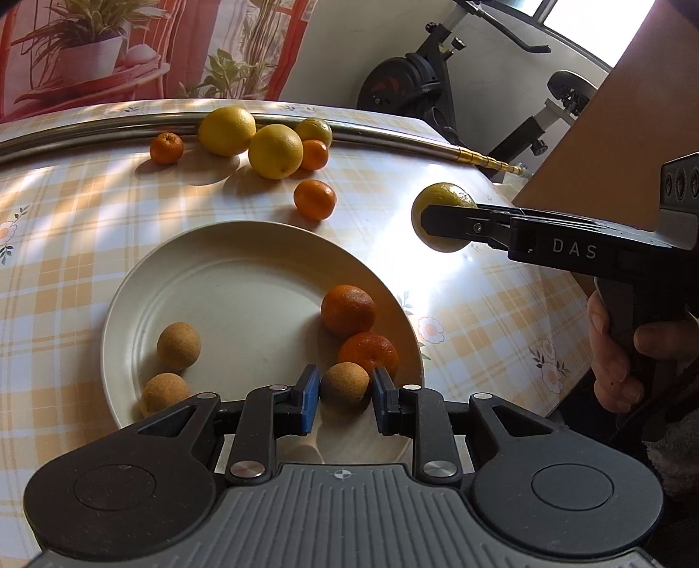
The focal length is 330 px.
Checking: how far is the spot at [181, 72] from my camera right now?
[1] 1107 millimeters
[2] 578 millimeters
2
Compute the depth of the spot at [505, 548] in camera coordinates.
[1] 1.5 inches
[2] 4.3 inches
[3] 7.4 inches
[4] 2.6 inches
1
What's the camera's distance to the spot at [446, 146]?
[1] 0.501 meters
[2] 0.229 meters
1
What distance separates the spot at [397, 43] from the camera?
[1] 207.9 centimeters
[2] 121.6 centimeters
2
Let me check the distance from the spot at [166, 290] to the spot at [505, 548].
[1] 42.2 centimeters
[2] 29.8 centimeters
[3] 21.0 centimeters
3
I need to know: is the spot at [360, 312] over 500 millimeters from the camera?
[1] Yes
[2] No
2
